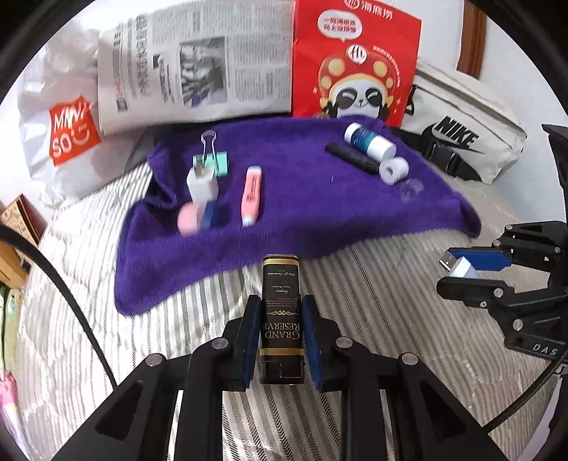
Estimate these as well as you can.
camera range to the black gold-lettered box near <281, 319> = 11.2 cm.
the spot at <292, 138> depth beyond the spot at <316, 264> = 11.6 cm.
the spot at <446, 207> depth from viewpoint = 17.7 cm.
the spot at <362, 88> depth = 26.2 cm.
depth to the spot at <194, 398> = 5.0 cm.
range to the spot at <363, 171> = 25.0 cm.
